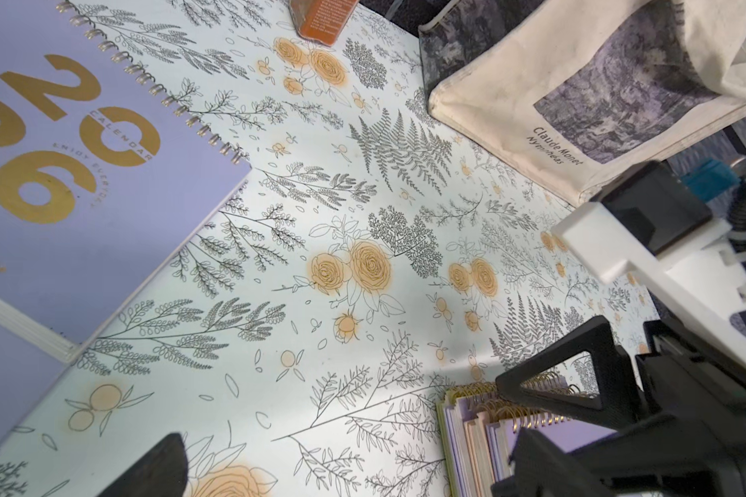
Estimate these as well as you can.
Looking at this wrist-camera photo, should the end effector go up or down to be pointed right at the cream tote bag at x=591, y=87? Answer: Up.
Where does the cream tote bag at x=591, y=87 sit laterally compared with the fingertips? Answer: 269 millimeters to the right.
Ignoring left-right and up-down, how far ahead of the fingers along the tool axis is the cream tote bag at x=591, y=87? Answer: 347 millimeters.
